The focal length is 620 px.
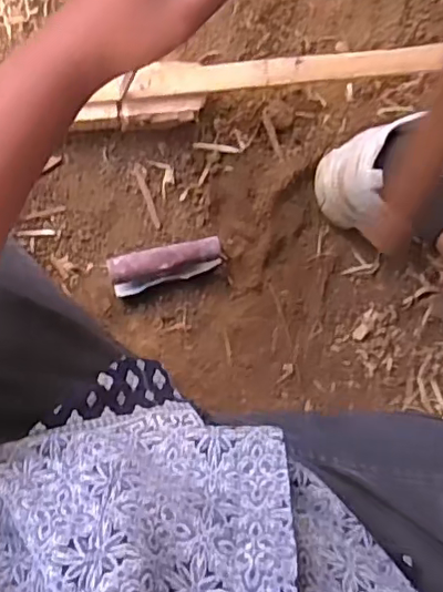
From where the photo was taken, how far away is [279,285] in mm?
612

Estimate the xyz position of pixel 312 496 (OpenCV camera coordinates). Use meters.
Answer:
(0.048, 0.110, 0.348)

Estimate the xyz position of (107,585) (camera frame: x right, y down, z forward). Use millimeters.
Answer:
(-44, 111, 231)

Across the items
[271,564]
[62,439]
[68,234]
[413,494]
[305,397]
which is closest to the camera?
[271,564]

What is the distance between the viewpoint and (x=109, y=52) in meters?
0.36

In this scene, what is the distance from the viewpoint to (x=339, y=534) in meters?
0.35

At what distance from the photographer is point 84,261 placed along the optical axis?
567 mm

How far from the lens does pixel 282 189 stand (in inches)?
23.72

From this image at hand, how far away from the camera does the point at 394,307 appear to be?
2.067 ft

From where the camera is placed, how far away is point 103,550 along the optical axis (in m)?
0.25

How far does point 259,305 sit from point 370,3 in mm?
302

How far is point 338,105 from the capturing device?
61.0 centimetres

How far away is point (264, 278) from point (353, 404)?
152 mm

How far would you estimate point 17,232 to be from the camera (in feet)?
1.80

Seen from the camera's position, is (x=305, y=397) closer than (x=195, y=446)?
No

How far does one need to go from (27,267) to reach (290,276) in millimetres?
276

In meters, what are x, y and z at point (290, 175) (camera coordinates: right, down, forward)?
(0.062, -0.114, 0.604)

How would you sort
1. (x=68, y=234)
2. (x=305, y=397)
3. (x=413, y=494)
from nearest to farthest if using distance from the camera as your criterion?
(x=413, y=494) < (x=68, y=234) < (x=305, y=397)

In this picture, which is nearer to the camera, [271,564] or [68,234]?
[271,564]

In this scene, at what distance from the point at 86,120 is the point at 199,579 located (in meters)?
0.40

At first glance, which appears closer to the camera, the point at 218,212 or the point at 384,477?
the point at 384,477

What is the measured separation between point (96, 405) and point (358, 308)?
0.32 meters

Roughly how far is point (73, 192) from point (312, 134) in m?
0.23
